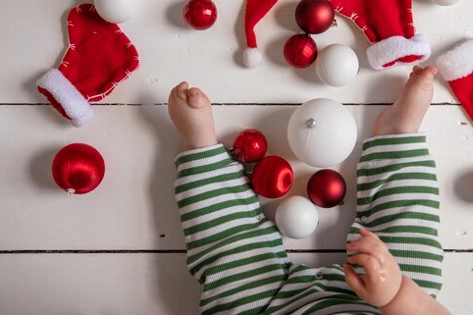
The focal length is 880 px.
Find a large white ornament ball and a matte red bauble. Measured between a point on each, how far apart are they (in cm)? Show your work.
Large white ornament ball: pixel (322, 132), depth: about 114.9 cm
Matte red bauble: pixel (78, 169), depth: about 118.3 cm
Offset across the image: about 33.2 cm
Depth offset = 118.3 - 114.9 = 3.4 cm
Distance = sqrt(offset across the image^2 + depth offset^2) = sqrt(33.2^2 + 3.4^2) = 33.4 cm
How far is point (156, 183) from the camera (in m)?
1.24
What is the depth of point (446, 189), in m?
1.25
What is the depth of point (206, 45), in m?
1.25
